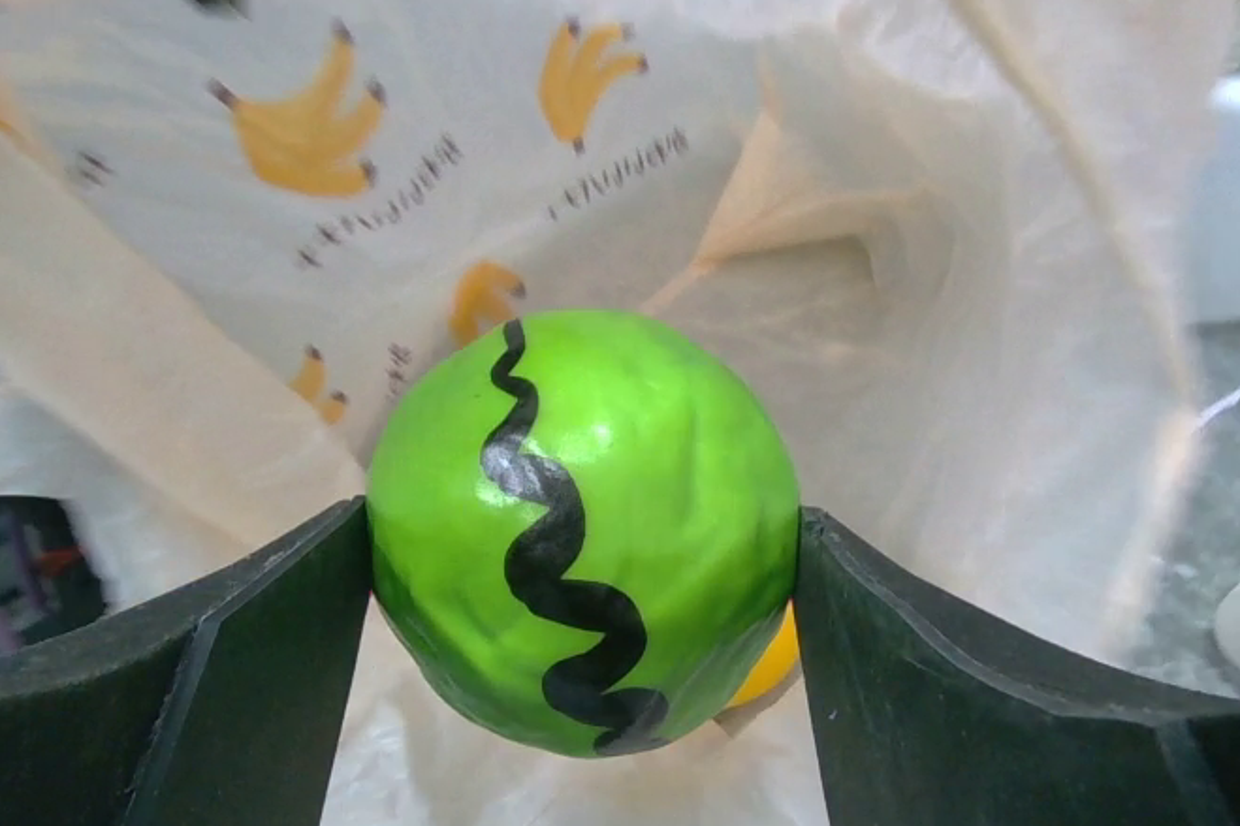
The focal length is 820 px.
Is the striped ball small enough across to fit a 4 inches opening?
=> yep
Depth reading at the striped ball? [inches] No need to be exact.
=> 5 inches
